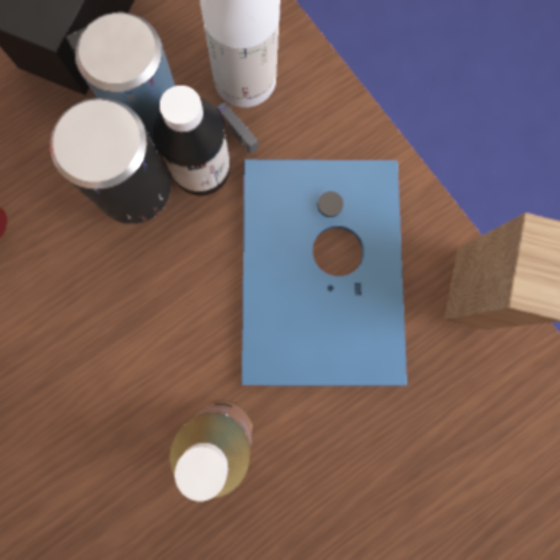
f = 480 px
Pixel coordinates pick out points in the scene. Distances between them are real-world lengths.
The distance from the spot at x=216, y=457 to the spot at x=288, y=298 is 19.5 cm.
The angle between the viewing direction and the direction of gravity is 9 deg.
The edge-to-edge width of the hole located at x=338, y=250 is 4.9 cm.
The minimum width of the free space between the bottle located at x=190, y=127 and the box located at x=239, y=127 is 1.8 cm.
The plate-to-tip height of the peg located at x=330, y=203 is 0.6 cm.
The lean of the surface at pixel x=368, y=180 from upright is 90 deg.
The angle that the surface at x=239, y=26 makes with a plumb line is 30 deg.
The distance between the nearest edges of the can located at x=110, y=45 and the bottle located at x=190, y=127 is 0.6 cm.
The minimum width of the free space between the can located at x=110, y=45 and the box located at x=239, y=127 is 3.3 cm.
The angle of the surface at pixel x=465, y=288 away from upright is 0 deg.
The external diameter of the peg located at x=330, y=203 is 2.4 cm.
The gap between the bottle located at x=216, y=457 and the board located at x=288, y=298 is 1.7 cm.
